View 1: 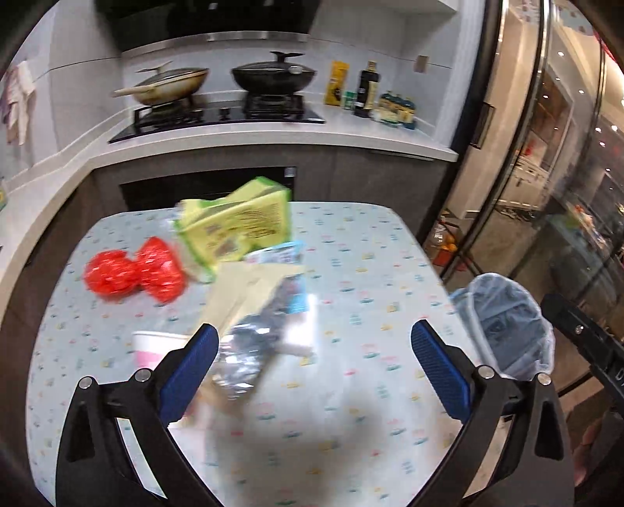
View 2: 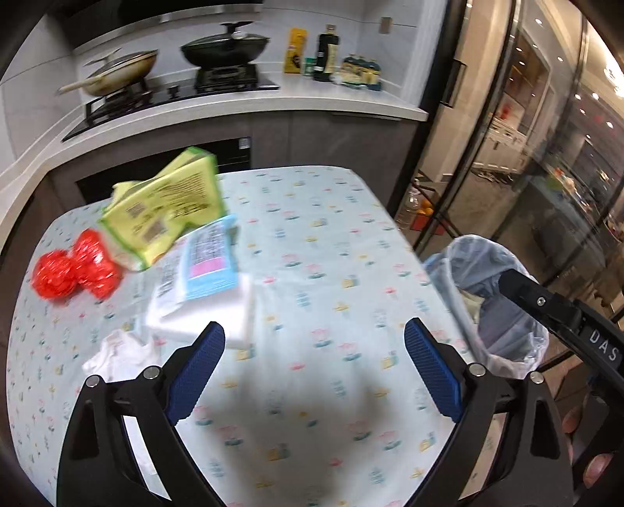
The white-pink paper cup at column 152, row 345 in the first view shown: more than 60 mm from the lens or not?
yep
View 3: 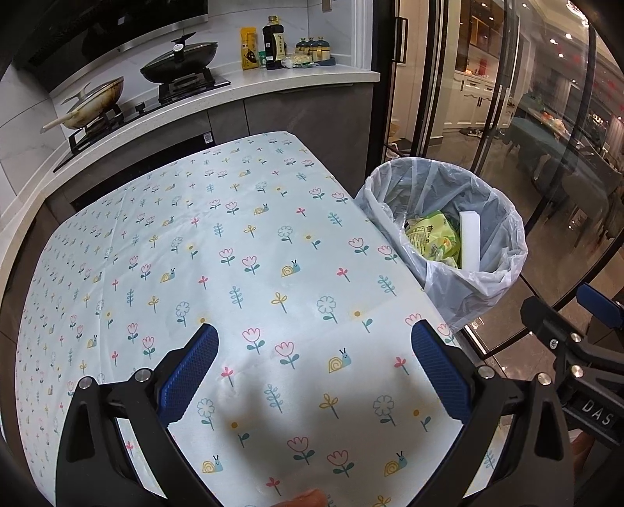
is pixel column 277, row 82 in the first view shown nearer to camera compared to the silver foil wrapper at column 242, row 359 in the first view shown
nope
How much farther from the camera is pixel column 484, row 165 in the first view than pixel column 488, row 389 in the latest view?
1557 mm
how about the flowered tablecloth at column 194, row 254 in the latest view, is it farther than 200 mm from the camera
yep
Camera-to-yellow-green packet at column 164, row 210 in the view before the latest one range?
242 mm
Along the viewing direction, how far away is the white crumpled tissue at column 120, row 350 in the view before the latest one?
175 mm
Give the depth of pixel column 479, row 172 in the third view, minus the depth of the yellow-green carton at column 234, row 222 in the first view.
314 mm
